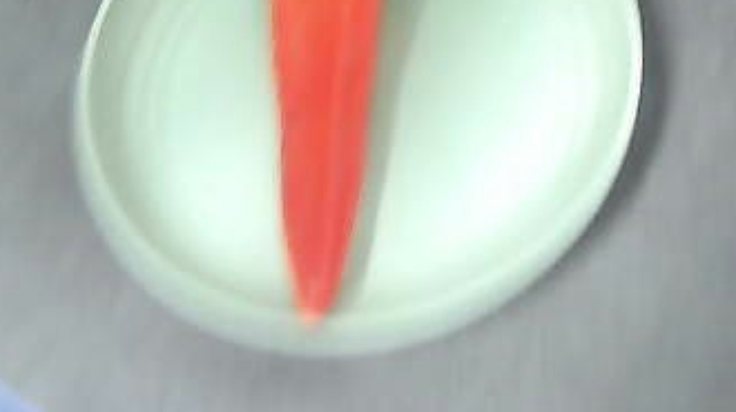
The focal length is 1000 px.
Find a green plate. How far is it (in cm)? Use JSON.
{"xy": [509, 43], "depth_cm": 37.0}
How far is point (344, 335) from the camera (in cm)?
35.6
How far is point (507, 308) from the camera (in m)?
0.344
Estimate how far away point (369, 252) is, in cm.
36.0
